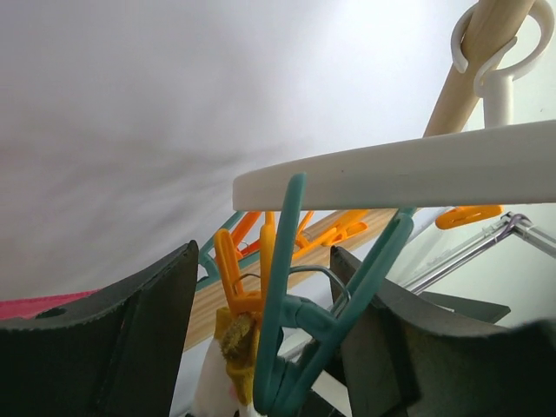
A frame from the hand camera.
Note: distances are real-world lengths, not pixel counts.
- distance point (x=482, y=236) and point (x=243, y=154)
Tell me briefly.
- 61.8 centimeters or so.
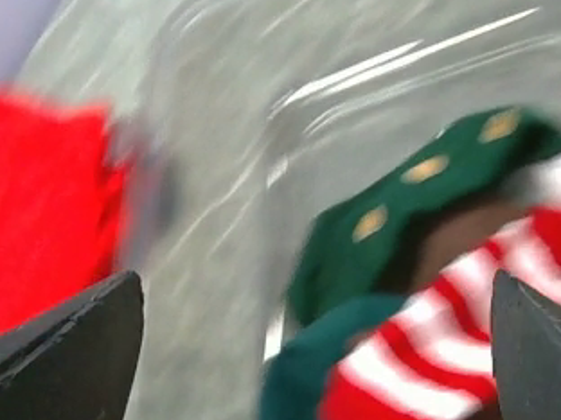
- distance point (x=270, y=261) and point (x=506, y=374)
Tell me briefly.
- 32.7 centimeters or so.
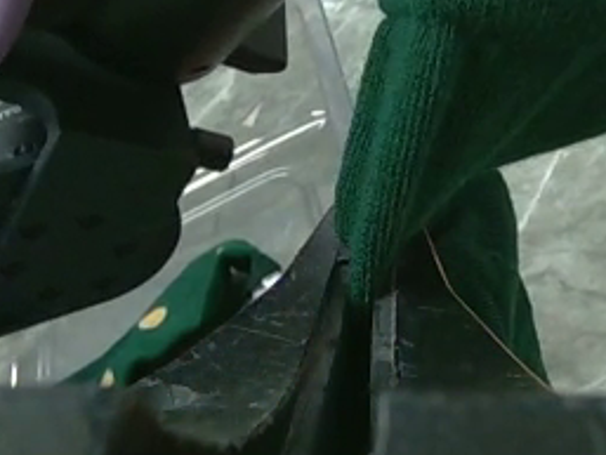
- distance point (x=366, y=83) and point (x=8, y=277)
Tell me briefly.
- 15.8 centimeters or so.
